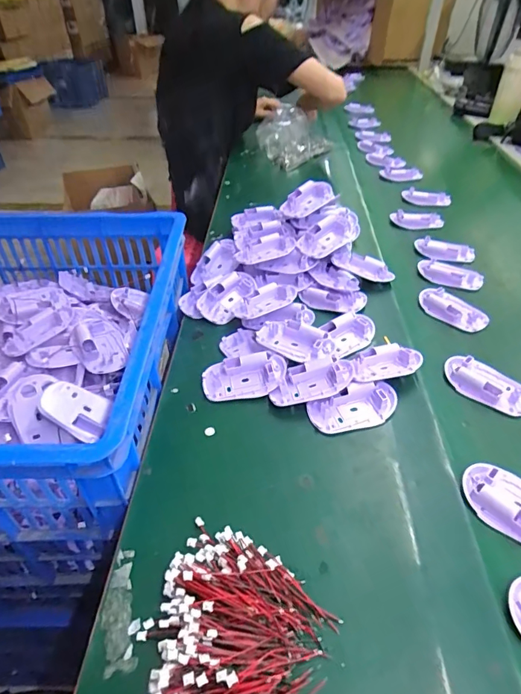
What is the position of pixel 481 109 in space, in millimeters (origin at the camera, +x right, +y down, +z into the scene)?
(636, -685, 1239)

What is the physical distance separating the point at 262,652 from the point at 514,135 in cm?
125.2

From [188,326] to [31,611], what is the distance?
17.90 inches

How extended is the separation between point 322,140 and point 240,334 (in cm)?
70.0

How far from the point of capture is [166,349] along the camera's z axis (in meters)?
0.595

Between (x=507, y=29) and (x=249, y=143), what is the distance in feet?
2.357

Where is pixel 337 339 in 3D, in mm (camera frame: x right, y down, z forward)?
(98, -10, 546)

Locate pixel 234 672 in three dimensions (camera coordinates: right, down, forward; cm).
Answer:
(-1.8, 21.8, 28.8)

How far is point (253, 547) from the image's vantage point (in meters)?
0.358

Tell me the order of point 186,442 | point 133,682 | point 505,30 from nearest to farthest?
point 133,682 < point 186,442 < point 505,30

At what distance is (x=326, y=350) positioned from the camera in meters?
0.509

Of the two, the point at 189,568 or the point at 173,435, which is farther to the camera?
the point at 173,435

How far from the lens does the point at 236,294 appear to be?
23.99 inches

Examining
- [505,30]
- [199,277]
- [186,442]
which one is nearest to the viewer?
[186,442]

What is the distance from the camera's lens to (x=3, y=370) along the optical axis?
0.508 metres

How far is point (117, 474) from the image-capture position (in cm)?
38.8

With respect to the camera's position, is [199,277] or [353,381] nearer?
[353,381]

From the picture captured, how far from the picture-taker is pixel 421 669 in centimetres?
29.5

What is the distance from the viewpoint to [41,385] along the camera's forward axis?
0.483 metres

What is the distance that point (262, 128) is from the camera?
101.8 cm

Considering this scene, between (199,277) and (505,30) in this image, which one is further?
(505,30)

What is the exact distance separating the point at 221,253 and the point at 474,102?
1.051 meters

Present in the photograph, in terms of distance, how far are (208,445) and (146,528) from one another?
0.098 metres
